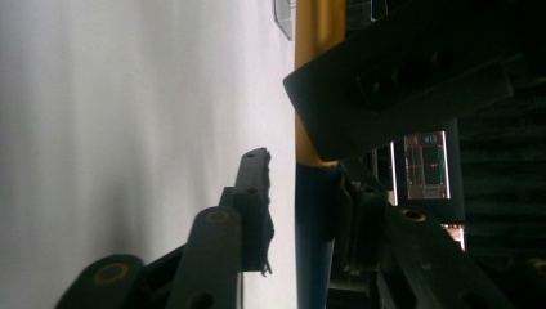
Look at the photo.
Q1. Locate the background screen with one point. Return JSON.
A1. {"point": [426, 166]}

